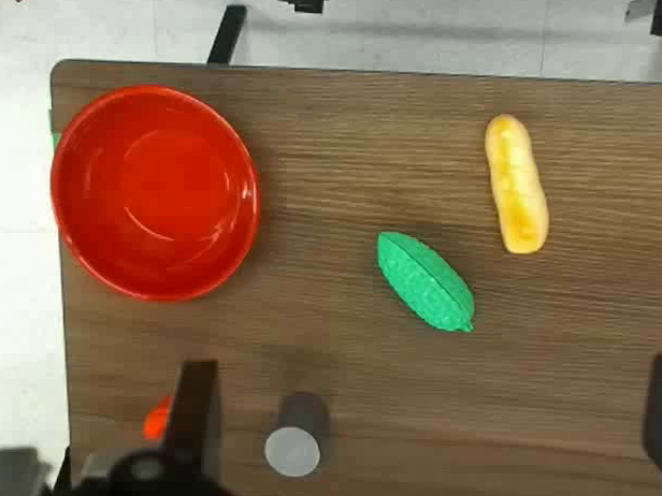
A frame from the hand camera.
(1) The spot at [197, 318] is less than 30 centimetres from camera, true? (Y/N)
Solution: N
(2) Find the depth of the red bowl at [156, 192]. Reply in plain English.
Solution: In camera coordinates, the red bowl at [156, 192] has a depth of 62.7 centimetres.
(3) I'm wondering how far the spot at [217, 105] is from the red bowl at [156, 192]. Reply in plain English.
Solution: As the crow flies, the red bowl at [156, 192] to the spot at [217, 105] is 8.6 centimetres.
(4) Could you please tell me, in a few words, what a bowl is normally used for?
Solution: Holding or serving food.
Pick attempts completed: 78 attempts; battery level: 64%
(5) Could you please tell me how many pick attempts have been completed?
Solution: 78 pick attempts have been completed.
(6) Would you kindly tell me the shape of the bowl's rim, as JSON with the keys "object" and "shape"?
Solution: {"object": "bowl", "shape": "round"}
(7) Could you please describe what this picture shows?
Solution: A wooden-topped table is seen from above with a red bowl, a green vegetable-like object, a long yellow object and a grey cylinder on it, with dark gripper parts at the edges.
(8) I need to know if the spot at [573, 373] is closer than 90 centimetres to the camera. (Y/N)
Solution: Y
